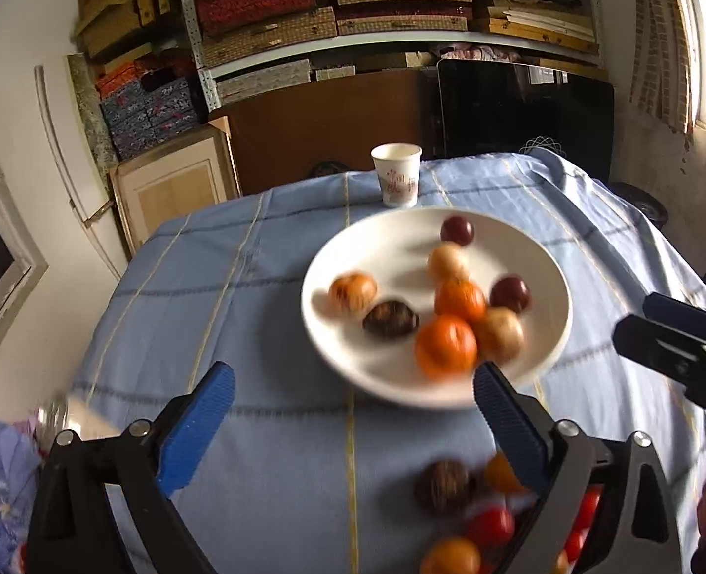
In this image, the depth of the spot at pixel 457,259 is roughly 28.9 cm.
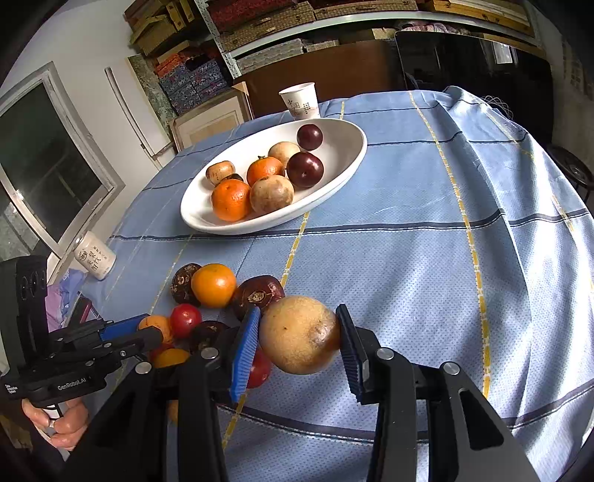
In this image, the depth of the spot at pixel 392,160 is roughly 25.2 cm.
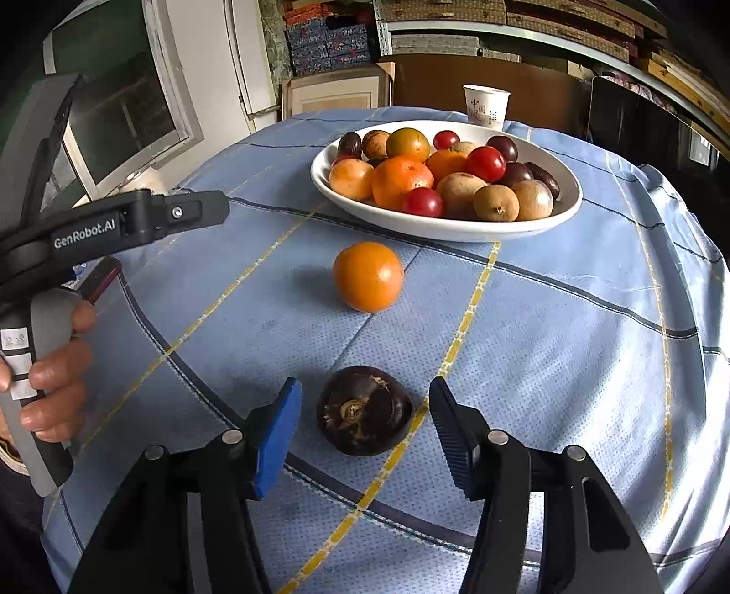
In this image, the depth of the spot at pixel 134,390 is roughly 14.6 cm.
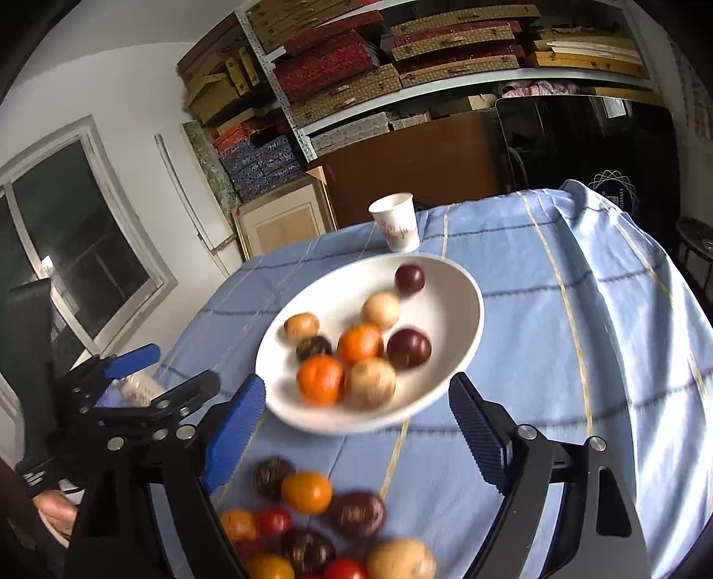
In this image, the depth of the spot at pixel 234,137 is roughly 132.2 cm.
